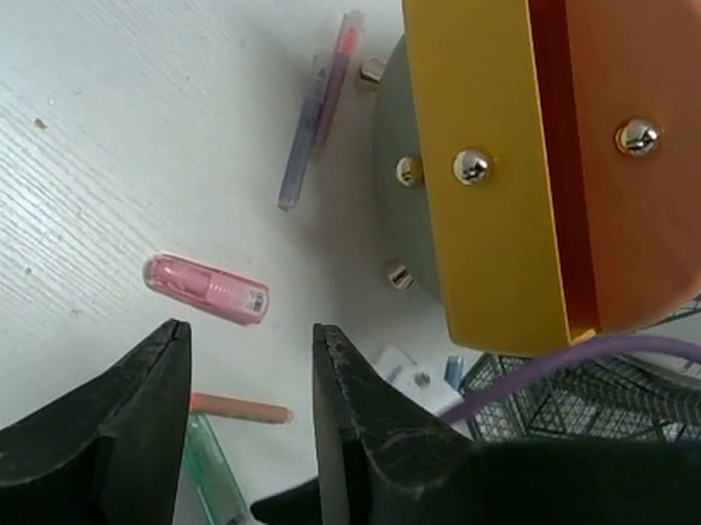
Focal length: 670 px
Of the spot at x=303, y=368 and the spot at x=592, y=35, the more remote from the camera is the spot at x=303, y=368.
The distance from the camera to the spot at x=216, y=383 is 424 mm.
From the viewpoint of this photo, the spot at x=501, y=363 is 634 mm away.
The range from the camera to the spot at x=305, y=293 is 479 mm.
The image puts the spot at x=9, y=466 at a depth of 67 mm.
